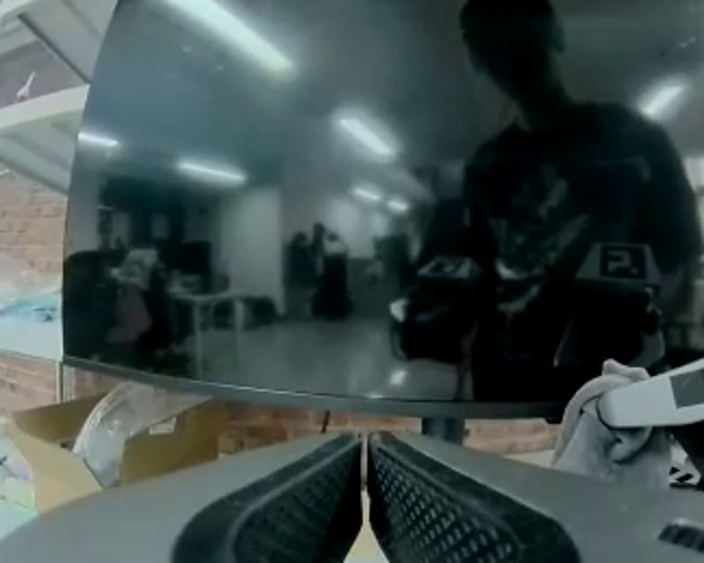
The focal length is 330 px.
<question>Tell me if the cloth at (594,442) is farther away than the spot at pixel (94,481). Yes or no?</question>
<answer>no</answer>
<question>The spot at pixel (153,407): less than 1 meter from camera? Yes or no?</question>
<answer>yes</answer>
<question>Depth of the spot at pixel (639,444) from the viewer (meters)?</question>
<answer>It's 0.153 meters away.</answer>
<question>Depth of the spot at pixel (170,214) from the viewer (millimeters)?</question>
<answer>Somewhere near 319 millimeters.</answer>
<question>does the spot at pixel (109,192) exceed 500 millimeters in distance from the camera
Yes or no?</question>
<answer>no</answer>
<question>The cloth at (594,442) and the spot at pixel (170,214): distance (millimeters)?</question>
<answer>417 millimeters</answer>
